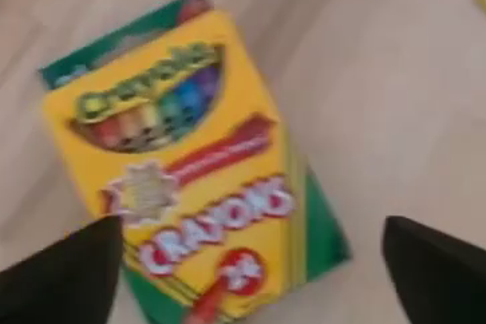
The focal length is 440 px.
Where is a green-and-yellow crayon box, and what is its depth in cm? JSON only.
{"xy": [182, 159], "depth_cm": 13.8}
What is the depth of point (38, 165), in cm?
17.3
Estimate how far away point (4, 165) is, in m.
0.173
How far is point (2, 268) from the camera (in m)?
0.171
